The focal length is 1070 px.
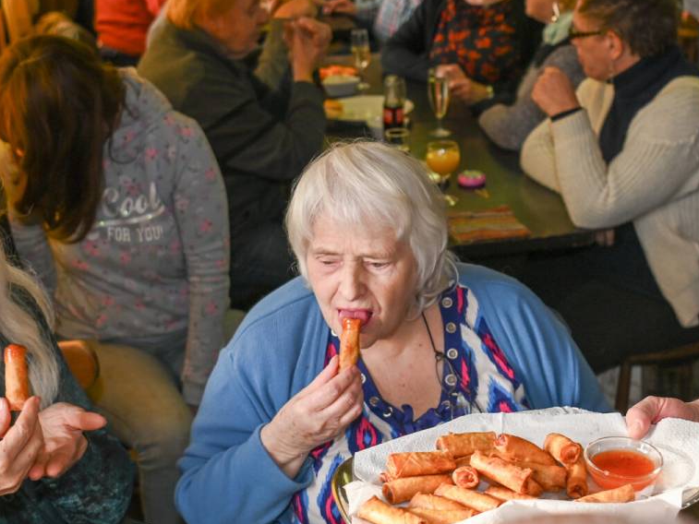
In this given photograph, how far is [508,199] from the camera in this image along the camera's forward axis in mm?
4260

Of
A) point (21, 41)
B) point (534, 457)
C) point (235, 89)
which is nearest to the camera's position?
point (534, 457)

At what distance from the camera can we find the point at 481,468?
1979 millimetres

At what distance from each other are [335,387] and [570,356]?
2.18 feet

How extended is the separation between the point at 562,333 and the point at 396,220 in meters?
0.52

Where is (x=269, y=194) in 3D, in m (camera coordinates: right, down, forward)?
(-0.34, -0.28, 4.68)

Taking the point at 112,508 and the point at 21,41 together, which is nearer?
the point at 112,508

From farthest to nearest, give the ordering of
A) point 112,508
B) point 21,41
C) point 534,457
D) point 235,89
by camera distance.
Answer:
point 235,89 → point 21,41 → point 112,508 → point 534,457

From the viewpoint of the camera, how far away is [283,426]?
2277mm

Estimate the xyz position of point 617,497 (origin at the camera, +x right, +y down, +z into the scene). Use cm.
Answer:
(48, 42, 186)

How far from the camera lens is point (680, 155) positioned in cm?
380

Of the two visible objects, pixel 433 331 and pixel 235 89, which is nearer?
pixel 433 331

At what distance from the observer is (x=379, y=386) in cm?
250

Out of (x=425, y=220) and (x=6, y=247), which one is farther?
(x=6, y=247)

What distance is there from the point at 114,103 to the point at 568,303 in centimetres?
180

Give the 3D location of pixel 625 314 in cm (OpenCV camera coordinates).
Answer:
(103, 20, 400)

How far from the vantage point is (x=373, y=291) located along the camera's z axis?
8.06 ft

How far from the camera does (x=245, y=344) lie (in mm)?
2535

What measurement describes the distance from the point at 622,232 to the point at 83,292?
79.5 inches

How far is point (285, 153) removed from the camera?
14.9 ft

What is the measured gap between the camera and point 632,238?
13.3 ft

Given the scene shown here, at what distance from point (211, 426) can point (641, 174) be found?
6.61ft

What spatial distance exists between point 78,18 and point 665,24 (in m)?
6.53
